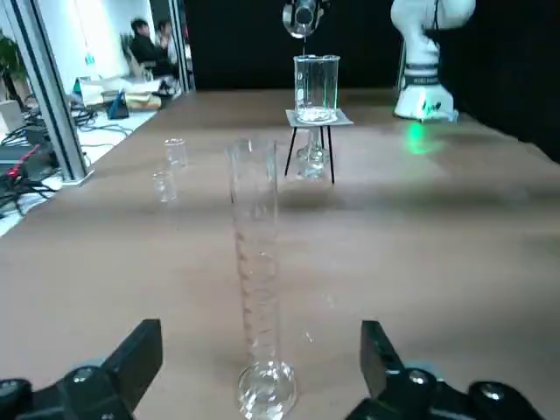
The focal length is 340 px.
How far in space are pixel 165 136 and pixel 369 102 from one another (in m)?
0.89

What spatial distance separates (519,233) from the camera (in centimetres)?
55.0

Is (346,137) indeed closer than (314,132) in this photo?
No

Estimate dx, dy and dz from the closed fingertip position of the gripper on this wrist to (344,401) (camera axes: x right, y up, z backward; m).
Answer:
(0.066, -0.121, -0.154)

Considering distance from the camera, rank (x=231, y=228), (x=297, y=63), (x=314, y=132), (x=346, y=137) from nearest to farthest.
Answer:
1. (x=231, y=228)
2. (x=297, y=63)
3. (x=314, y=132)
4. (x=346, y=137)

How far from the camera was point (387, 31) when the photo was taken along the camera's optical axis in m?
1.70

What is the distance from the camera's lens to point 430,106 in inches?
46.29

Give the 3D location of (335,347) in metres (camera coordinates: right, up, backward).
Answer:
(0.058, -0.143, -0.363)

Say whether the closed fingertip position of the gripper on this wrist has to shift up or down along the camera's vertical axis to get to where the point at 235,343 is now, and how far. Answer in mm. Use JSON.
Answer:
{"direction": "down", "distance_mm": 90}

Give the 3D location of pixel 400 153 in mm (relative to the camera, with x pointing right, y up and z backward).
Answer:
(313, 162, -894)

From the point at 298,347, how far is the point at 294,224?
10.16 inches

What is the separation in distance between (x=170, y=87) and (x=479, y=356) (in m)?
1.69

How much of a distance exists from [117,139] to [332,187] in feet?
2.41

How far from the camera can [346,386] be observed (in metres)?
0.32

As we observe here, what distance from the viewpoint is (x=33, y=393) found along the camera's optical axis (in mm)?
98

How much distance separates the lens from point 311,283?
454mm

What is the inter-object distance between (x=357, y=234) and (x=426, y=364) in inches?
9.70

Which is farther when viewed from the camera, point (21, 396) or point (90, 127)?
point (90, 127)

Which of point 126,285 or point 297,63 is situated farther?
point 297,63

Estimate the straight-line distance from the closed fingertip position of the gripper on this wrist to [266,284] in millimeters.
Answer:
93

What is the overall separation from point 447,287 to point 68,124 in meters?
0.77

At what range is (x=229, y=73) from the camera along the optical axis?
1798mm

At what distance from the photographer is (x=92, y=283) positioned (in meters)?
0.46

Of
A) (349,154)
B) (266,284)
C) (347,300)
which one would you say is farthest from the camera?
(349,154)

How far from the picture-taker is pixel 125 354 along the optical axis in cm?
11.0

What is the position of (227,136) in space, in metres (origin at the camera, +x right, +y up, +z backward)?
(-0.170, 0.247, -1.062)

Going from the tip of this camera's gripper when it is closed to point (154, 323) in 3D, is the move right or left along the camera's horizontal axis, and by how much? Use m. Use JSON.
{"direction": "left", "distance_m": 0.043}
